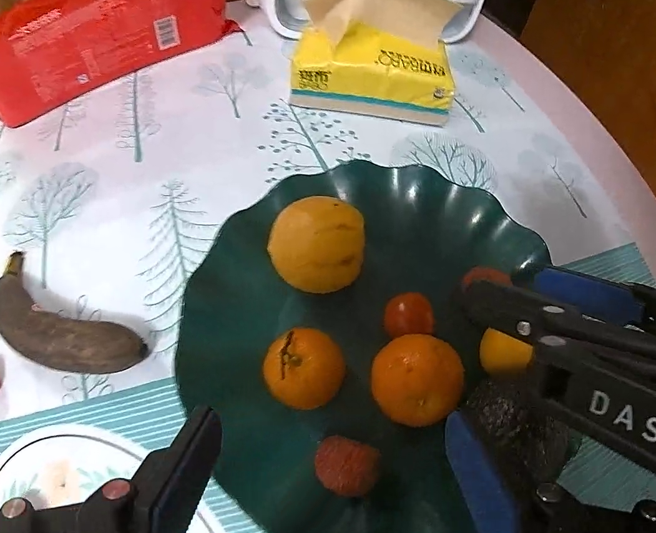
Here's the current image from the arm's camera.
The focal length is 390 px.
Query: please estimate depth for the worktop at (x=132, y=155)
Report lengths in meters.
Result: Around 0.277 meters
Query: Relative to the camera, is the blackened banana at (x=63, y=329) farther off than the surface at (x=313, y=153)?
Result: No
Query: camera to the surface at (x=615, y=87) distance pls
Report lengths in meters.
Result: Around 1.196 meters
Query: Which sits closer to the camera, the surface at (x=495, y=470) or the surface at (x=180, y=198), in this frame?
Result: The surface at (x=495, y=470)
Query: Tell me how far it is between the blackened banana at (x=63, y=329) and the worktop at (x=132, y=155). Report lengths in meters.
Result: Around 0.163 meters
